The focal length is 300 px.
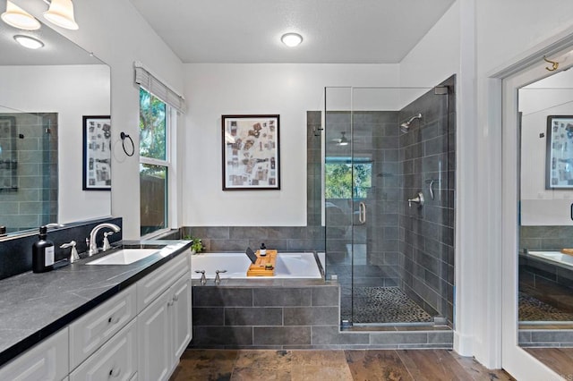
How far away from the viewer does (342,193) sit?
308cm

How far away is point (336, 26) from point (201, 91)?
1.70 m

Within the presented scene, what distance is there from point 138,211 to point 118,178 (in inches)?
16.7

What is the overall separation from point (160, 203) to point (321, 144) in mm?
1857

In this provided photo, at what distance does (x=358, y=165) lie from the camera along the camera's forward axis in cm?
319

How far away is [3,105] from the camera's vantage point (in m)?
1.34

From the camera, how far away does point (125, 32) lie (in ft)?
7.57

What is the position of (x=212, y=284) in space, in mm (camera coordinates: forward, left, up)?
(2414, 597, -763)

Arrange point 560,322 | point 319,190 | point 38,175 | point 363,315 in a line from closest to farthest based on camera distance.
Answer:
1. point 38,175
2. point 560,322
3. point 363,315
4. point 319,190

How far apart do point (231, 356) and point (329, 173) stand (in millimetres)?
1858

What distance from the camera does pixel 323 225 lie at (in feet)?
11.2

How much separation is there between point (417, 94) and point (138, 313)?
299 cm

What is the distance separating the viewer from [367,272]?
326 cm

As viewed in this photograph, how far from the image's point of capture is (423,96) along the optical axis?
2.89 meters

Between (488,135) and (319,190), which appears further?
(319,190)

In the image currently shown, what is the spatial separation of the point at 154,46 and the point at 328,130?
183cm

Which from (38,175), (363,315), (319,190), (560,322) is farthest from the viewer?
(319,190)

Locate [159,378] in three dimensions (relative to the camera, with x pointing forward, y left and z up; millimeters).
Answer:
(1632, 692, -1030)

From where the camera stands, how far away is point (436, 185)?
2717 mm

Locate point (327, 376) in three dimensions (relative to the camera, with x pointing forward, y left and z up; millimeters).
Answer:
(2047, -279, -1279)

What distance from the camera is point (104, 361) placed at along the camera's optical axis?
1148 mm

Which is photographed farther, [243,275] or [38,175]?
[243,275]

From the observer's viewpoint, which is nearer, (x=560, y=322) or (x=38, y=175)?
(x=38, y=175)
